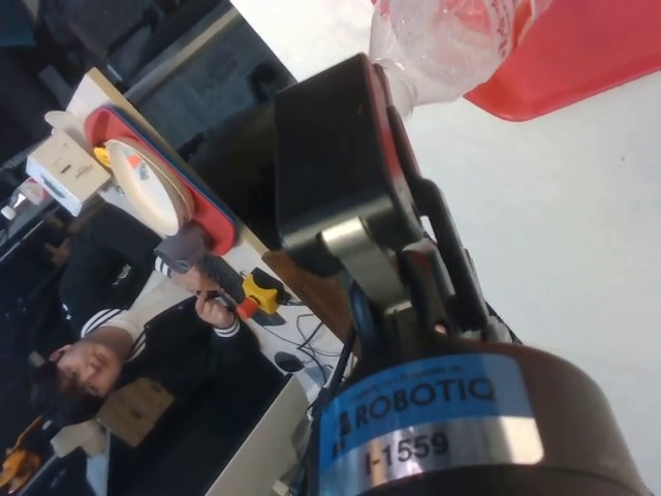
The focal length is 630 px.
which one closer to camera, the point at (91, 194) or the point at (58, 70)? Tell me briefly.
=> The point at (91, 194) is closer to the camera.
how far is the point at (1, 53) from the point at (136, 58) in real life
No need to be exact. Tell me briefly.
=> 1.1 m
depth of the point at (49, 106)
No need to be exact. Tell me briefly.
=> Estimated at 2.4 m.
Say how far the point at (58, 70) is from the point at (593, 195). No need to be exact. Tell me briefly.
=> The distance is about 2.8 m.
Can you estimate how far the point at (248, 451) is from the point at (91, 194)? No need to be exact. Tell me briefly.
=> The distance is about 0.6 m.
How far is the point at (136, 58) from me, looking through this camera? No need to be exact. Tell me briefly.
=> Somewhere near 1.5 m.
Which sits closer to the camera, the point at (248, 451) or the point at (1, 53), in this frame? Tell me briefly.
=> The nearer one is the point at (248, 451).
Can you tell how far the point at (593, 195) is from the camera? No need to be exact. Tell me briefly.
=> Estimated at 0.6 m.
